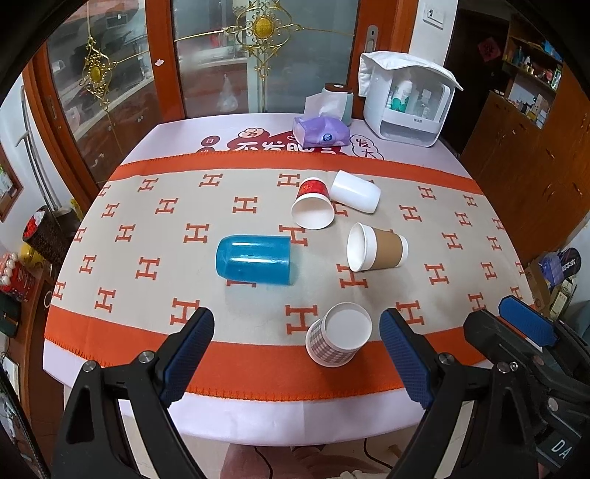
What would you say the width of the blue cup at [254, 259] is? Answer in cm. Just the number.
6.7
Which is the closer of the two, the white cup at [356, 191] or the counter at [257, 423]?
counter
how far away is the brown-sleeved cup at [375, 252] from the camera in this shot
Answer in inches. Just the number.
12.4
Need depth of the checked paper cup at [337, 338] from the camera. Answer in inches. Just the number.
8.6
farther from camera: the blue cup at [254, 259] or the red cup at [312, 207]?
red cup
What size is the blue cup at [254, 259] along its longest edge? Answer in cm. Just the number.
10.4
